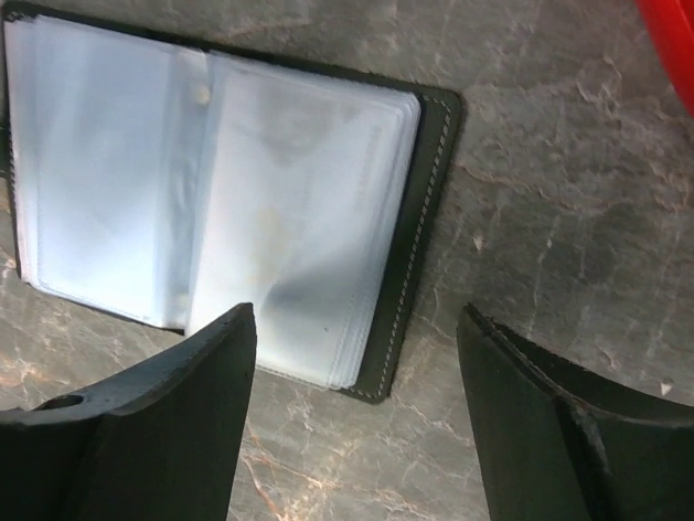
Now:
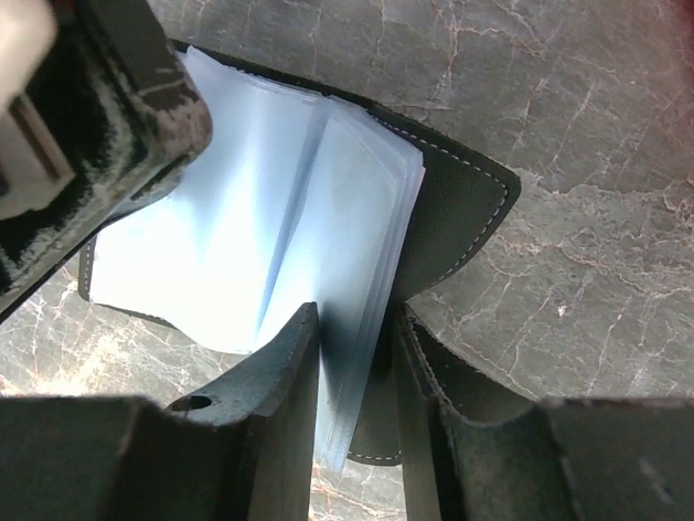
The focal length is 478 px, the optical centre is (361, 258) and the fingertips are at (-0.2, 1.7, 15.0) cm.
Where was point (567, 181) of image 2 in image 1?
[456, 84]
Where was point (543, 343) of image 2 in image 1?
[464, 284]
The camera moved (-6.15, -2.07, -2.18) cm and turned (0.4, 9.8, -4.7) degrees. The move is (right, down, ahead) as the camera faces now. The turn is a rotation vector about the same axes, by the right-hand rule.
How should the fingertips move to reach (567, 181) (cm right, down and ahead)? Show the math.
In image 1: (456, 84)
Lens distortion: small
Without the rotation = (456, 84) rotated by (-0.4, -9.8, 4.7) degrees = (386, 96)
Disparity in x = 386 − 567 = -181 px
Pixels from centre = 386 − 361 = 25 px
Depth = (focal length × move right − pixels from centre × move ahead) / disparity = (478 × (-6.15) − 25 × (-2.18)) / (-181) = (-2939.7 − (-54.5)) / (-181) = -2885.2 / (-181) = 15.9 cm
Right of the camera = (x − centre x) × depth / focal length = (567 − 361) × 15.9 / 478 = 6.9 cm
Down from the camera = (y − centre y) × depth / focal length = (181 − 258) × 15.9 / 478 = -2.6 cm
Offset = (right, down, depth) − fingertips = (6.9, -2.6, 15.9) − (-0.2, 1.7, 15.0) = (7.1, -4.3, 0.9) cm
Between the fingers? no
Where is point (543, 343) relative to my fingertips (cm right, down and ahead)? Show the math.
In image 1: (464, 284)
Lens distortion: small
Without the rotation = (464, 284) rotated by (-0.4, -9.8, 4.7) degrees = (378, 292)
Disparity in x = 378 − 543 = -165 px
Pixels from centre = 378 − 361 = 17 px
Depth = (focal length × move right − pixels from centre × move ahead) / disparity = (478 × (-6.15) − 17 × (-2.18)) / (-165) = (-2939.7 − (-37.06)) / (-165) = -2902.64 / (-165) = 17.6 cm
Right of the camera = (x − centre x) × depth / focal length = (543 − 361) × 17.6 / 478 = 6.7 cm
Down from the camera = (y − centre y) × depth / focal length = (343 − 258) × 17.6 / 478 = 3.1 cm
Offset = (right, down, depth) − fingertips = (6.7, 3.1, 17.6) − (-0.2, 1.7, 15.0) = (6.9, 1.4, 2.6) cm
Between the fingers? no
